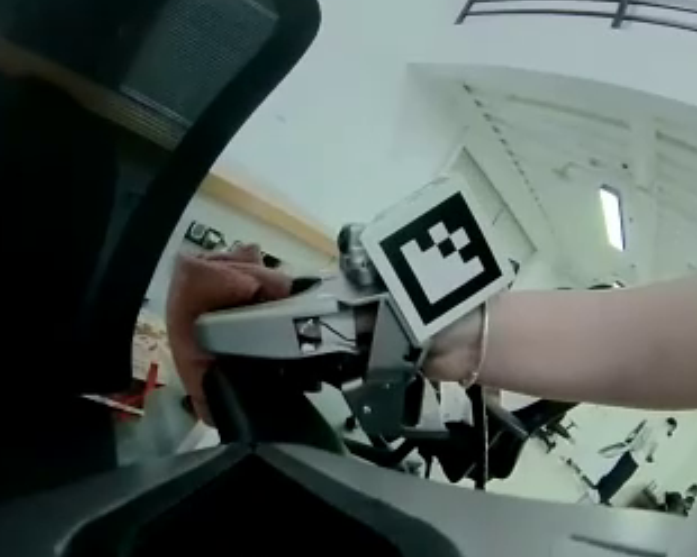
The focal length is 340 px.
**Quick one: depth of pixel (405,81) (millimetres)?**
2985 millimetres.

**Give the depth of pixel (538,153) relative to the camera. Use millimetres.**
3601 millimetres.

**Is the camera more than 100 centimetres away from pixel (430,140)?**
Yes.

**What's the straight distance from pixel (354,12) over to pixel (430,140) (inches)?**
57.5 inches.

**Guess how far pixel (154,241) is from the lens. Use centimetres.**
29.2 centimetres.

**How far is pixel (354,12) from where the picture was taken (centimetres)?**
244.2 centimetres.

